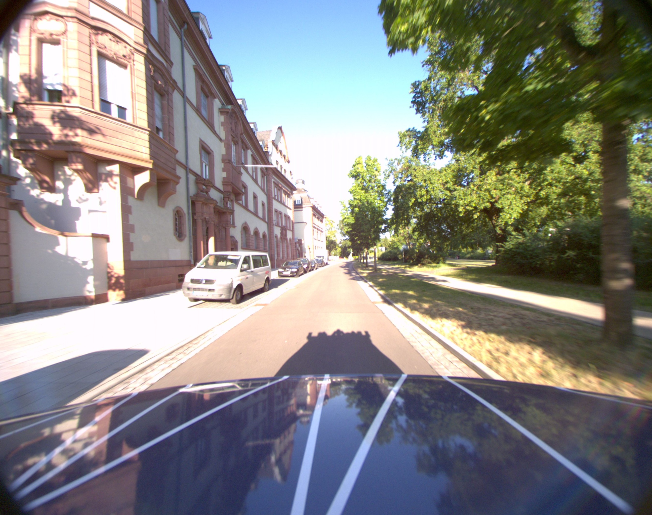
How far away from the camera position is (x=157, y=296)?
10275mm

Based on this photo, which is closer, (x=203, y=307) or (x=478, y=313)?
(x=478, y=313)

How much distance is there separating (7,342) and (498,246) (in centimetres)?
2105

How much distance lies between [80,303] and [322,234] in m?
66.1

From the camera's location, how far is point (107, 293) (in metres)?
8.39

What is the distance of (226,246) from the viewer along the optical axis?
16.9 meters

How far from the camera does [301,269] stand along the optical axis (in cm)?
2029

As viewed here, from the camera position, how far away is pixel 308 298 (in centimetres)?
981

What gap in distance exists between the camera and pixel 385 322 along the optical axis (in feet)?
26.6

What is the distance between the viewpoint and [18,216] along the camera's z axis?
680cm

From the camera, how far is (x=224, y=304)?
780cm

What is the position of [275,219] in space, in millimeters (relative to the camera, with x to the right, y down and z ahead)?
(-7982, -6237, 35172)

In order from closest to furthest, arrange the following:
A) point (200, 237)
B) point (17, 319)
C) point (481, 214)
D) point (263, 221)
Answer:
point (17, 319), point (481, 214), point (200, 237), point (263, 221)

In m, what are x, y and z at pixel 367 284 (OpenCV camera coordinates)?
(3.33, 1.99, 18.85)

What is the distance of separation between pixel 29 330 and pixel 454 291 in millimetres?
16778

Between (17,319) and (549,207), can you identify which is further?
(549,207)

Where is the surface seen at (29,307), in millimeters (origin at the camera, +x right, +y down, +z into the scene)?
(-9120, 1461, 7014)

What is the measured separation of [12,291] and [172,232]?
5.52 metres

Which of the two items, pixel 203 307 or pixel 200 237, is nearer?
pixel 203 307

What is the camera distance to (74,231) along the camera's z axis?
8257mm

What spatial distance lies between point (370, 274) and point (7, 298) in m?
26.5

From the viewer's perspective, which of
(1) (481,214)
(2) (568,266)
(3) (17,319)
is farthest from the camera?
(1) (481,214)

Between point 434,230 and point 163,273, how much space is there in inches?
812
